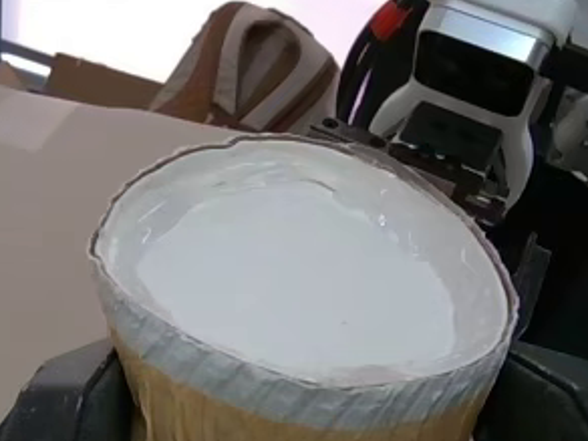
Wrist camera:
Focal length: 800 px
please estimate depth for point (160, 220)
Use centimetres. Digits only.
9.7
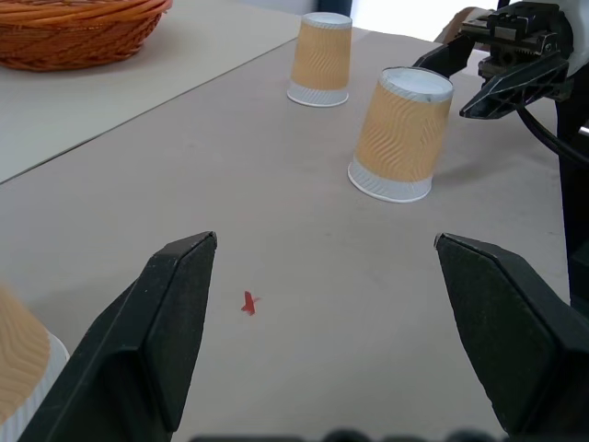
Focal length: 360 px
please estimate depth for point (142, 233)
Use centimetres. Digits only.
24.1
